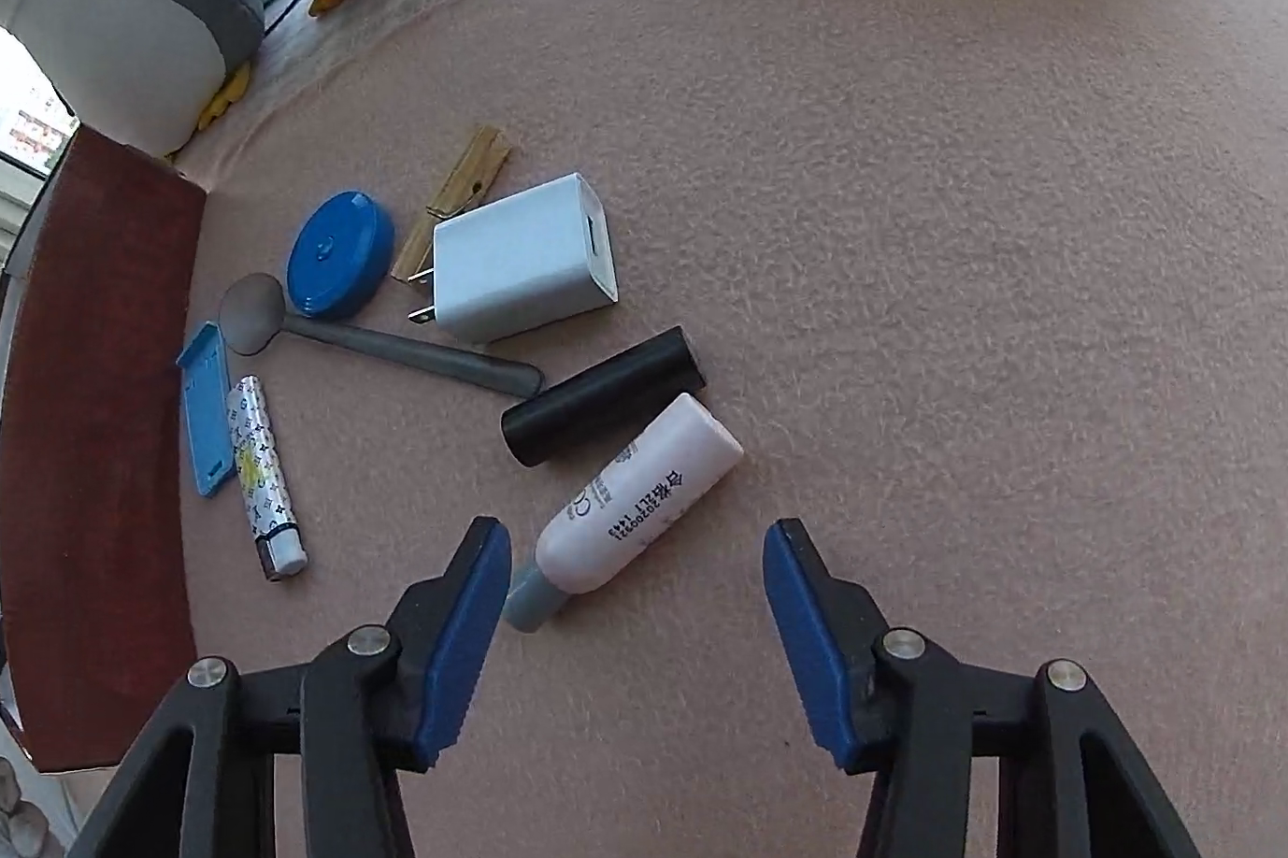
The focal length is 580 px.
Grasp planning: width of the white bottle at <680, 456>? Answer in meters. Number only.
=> 0.020
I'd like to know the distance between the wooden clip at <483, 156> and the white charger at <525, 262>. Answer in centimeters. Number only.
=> 5.8
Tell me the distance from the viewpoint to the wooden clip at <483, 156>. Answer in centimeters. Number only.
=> 17.6
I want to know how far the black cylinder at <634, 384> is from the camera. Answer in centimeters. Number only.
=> 14.0
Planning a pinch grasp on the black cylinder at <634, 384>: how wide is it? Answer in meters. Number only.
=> 0.017
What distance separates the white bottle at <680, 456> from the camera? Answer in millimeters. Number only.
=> 126
